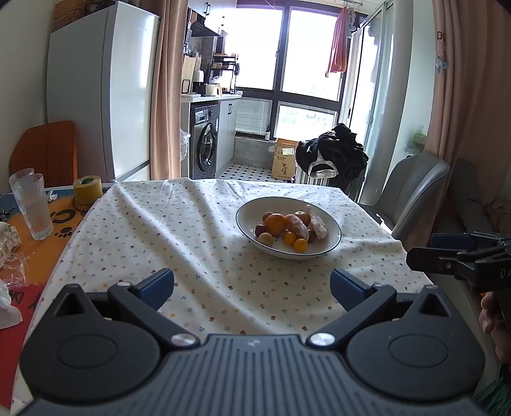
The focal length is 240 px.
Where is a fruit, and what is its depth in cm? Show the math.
Position in the image: (289, 228)
Edges: (284, 216), (308, 236)
Size in the image = sqrt((308 - 284)**2 + (236 - 216)**2) = 31 px
Physical size ~ 6.3 cm
Distance from the camera = focal length * physical size / size in the image = 240 * 6.3 / 31 = 48.8 cm
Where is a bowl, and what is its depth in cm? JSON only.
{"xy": [332, 231], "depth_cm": 46.9}
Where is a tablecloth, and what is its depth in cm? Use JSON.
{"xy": [191, 243], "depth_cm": 43.3}
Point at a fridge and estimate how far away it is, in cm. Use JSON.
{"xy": [105, 93], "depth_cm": 79.9}
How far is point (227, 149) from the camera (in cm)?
273.8
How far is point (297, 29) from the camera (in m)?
2.225
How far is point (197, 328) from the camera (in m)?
0.278
